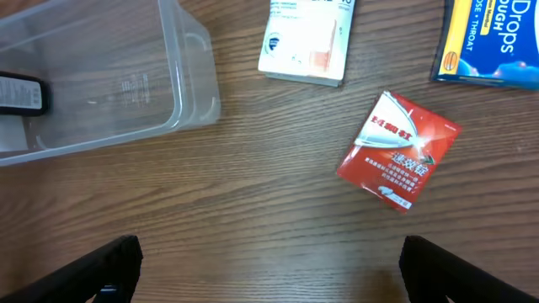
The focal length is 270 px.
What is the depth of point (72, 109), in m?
0.368
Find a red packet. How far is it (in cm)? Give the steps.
Position in the image: (407, 137)
Opposite edges: (374, 193), (423, 108)
Size in pixels = sqrt((423 - 374)**2 + (193 - 108)**2) = 98 px
Real size ~ 8.4 cm
Depth = focal length * real size / size in pixels = 270 * 8.4 / 98 = 23.1 cm
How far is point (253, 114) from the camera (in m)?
0.301
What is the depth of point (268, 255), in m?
0.307
